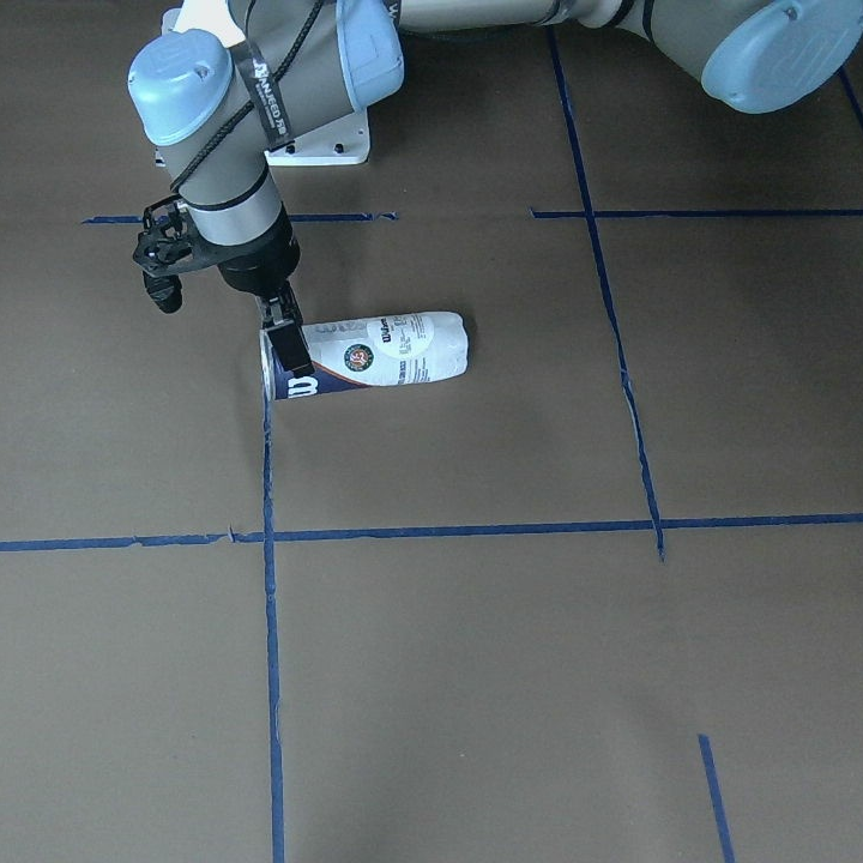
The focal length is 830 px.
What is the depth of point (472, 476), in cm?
87.2
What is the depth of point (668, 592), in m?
0.829
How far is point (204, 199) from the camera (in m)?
0.647
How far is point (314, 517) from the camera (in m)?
0.845
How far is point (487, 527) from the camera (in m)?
0.848
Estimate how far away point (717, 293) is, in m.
0.977
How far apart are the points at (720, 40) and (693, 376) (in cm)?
37.2
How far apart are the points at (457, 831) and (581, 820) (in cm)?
11.2
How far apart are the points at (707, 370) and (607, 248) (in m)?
0.192
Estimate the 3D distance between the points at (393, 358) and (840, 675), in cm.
53.5
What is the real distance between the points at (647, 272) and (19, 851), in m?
0.895
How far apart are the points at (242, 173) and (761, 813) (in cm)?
71.7
